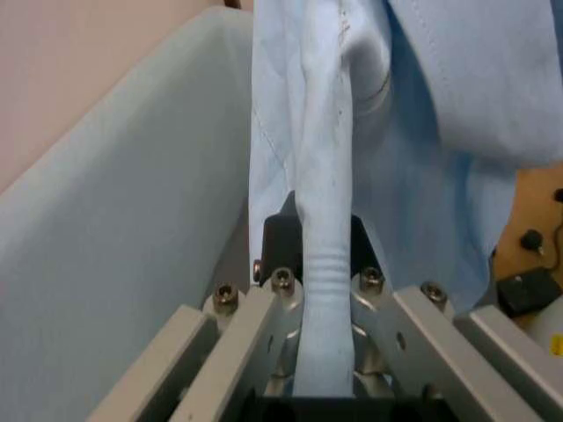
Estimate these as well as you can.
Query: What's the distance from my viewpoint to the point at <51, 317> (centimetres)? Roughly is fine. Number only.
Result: 44
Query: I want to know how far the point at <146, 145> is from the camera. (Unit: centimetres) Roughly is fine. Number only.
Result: 59
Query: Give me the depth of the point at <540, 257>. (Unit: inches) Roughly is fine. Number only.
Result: 35
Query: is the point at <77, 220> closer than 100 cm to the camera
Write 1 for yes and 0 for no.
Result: 1
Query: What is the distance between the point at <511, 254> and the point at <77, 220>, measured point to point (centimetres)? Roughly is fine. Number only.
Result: 119
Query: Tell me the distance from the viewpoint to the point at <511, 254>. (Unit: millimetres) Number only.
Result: 922
